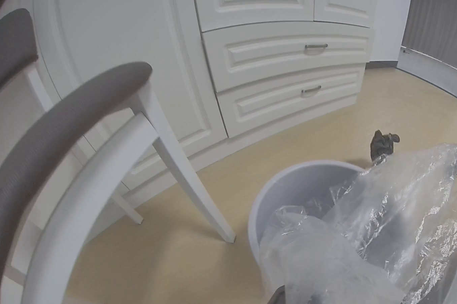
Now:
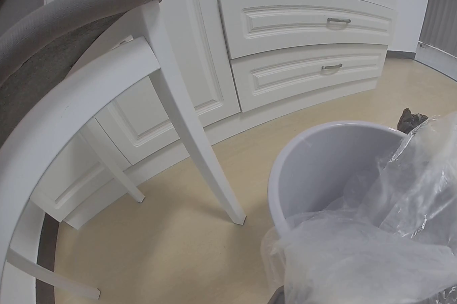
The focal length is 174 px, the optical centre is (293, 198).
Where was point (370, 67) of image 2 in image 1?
[348, 85]
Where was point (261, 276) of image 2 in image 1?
[250, 286]
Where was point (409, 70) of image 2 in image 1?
[390, 80]
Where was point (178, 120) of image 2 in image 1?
[175, 170]
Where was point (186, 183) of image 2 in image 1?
[181, 205]
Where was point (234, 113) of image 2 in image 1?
[221, 139]
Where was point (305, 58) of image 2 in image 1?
[285, 84]
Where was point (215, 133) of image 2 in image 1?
[205, 158]
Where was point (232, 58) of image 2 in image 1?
[217, 91]
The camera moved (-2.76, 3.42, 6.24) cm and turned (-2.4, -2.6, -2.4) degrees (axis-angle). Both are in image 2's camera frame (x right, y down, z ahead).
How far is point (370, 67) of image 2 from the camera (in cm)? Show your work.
In image 1: (348, 85)
Lens distortion: too large to triangulate
Depth by eye ≈ 68.7 cm
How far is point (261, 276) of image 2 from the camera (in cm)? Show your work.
In image 1: (250, 286)
Lens distortion: too large to triangulate
Depth by eye ≈ 34.3 cm
